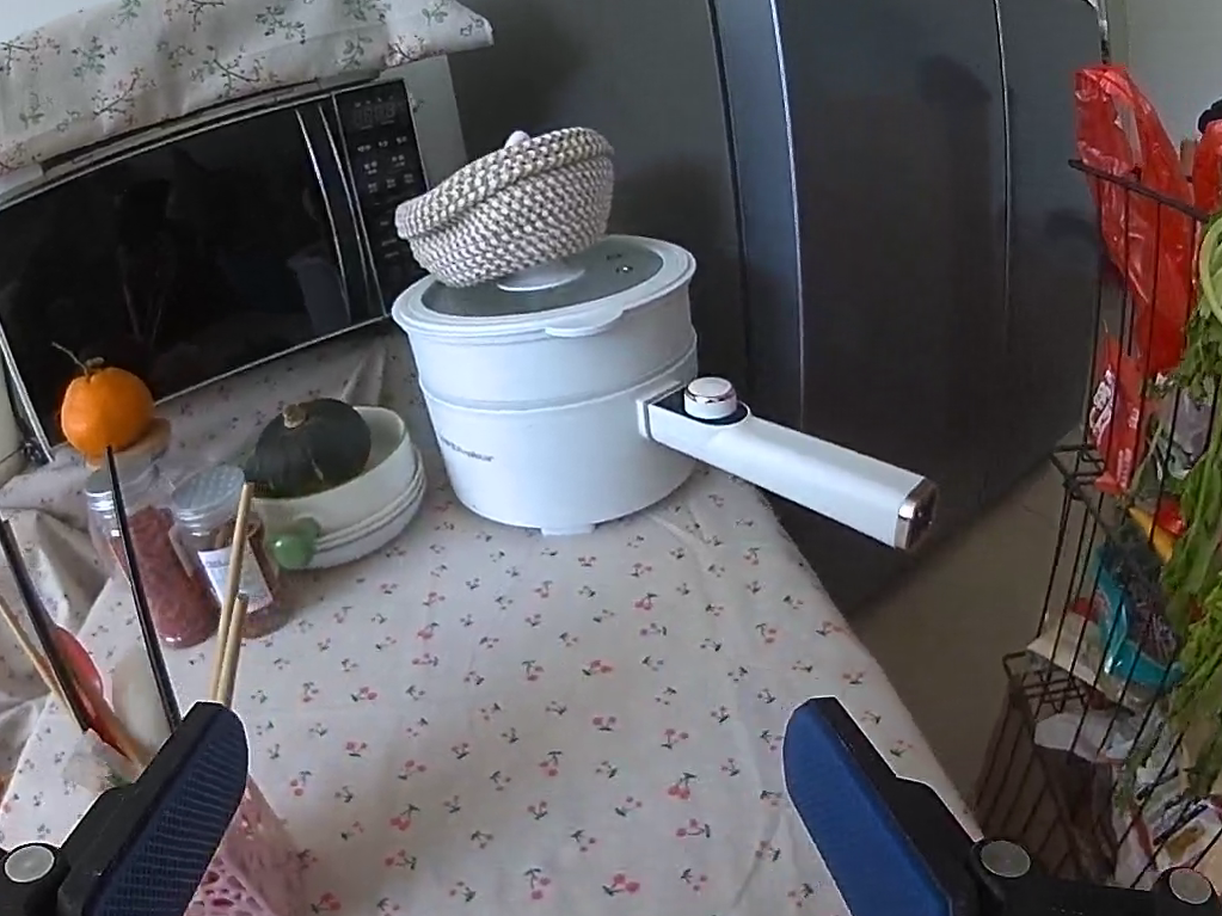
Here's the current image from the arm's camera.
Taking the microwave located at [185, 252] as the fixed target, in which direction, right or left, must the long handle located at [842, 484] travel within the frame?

Left

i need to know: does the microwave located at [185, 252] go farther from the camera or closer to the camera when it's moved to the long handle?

Closer

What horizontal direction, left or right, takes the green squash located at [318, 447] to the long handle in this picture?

Right

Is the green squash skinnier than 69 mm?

No

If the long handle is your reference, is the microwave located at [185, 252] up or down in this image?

Up

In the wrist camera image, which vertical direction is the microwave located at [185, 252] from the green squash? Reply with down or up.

Up

